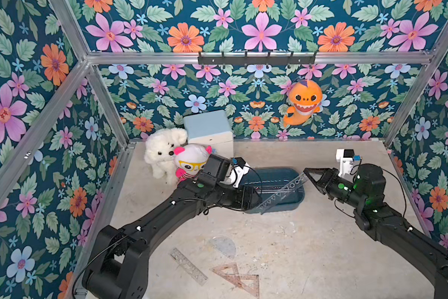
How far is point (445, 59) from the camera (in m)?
0.927
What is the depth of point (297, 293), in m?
0.829
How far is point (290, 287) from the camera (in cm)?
84.1
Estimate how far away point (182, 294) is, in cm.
83.4
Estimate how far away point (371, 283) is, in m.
0.845
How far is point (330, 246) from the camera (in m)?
0.927
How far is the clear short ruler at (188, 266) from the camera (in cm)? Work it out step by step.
Physical size ≈ 15.0 cm
Edges: (172, 250), (205, 282)
Size in the image = √((205 - 172)² + (282 - 250)²) = 46 px
Focal length ≈ 280 px
Distance = focal length × physical size / size in the image = 280 × 15.0 / 46 = 91.3 cm
